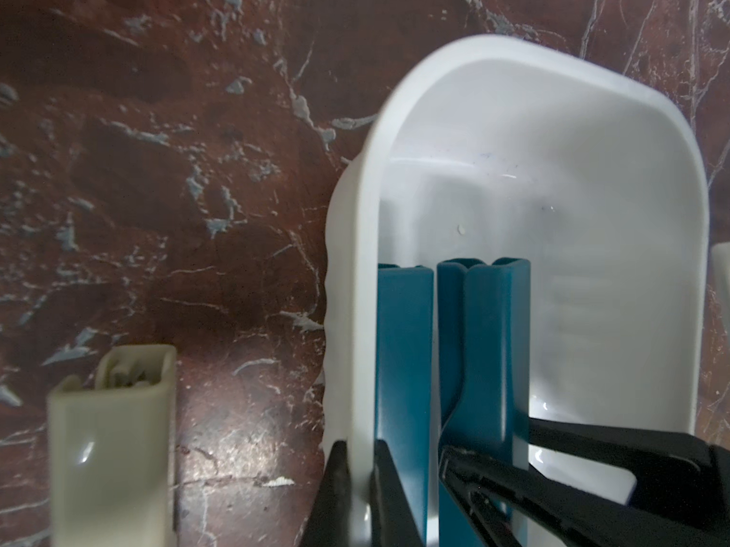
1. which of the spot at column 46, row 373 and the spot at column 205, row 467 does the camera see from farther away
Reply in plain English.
It's the spot at column 205, row 467.
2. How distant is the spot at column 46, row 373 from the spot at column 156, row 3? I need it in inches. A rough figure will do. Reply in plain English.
approx 5 inches
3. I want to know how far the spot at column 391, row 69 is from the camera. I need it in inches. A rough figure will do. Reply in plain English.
Depth: 6 inches.
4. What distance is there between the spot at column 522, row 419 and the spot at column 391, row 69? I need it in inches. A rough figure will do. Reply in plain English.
They're about 6 inches apart.
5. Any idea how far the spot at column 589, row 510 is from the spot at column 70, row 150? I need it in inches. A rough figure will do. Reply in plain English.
Best guess: 8 inches.
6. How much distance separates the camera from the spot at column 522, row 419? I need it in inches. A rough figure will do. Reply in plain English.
About 5 inches.
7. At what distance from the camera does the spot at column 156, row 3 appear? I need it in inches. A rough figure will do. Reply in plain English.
The depth is 4 inches.
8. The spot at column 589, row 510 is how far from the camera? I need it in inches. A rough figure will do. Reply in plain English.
Approximately 4 inches.
